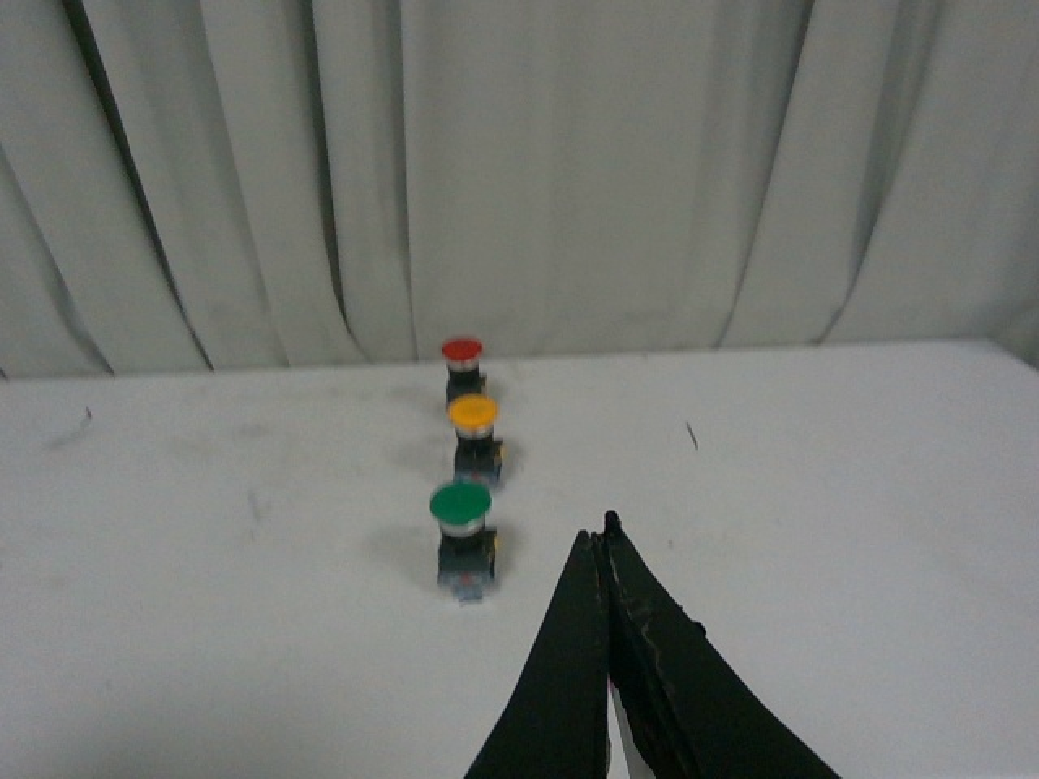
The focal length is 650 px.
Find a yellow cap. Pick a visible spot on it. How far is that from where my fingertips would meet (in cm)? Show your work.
Where the fingertips would meet: at (571, 542), depth ~ 10.0 cm
Yellow cap: at (471, 413), depth ~ 48.7 cm
Forward = object depth - fingertip depth = 48.7 - 10.0 = 38.7 cm
Right of the fingertips ~ -4.5 cm
Down from the fingertips ~ -1.1 cm
Straight-line distance = sqrt(forward**2 + right**2 + down**2) = sqrt(38.7**2 + (-4.5)**2 + (-1.1)**2) = 39.0 cm
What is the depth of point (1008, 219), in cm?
63.5
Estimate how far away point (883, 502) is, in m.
0.500
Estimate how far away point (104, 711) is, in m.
0.367
